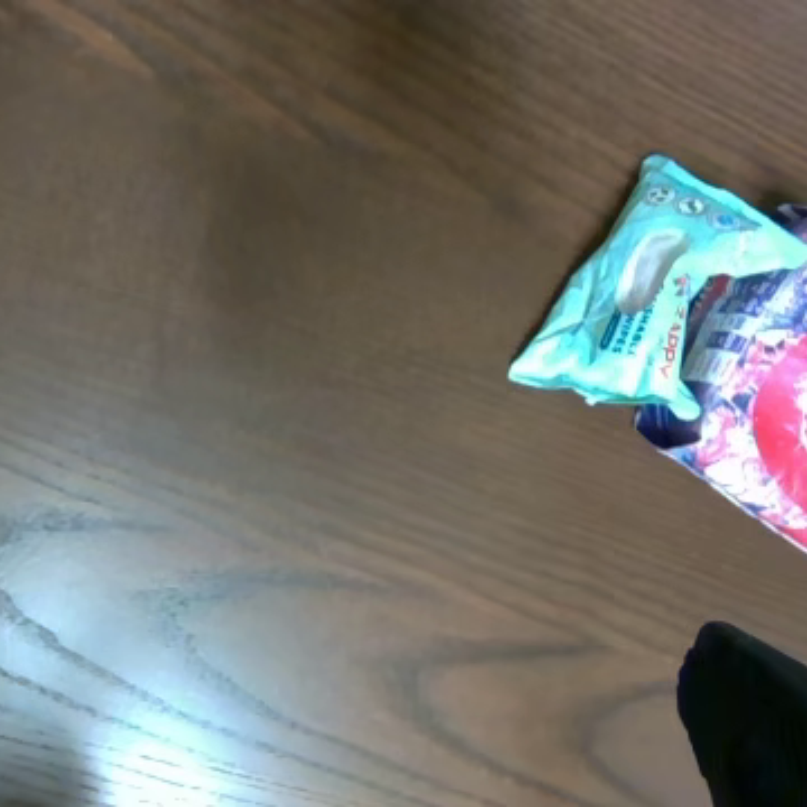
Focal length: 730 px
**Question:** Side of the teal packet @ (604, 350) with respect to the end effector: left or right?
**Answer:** right

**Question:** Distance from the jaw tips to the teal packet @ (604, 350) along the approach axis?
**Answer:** ~8.8 inches

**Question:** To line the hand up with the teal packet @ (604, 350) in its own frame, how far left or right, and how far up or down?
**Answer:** 4.7 inches right, 1.8 inches down

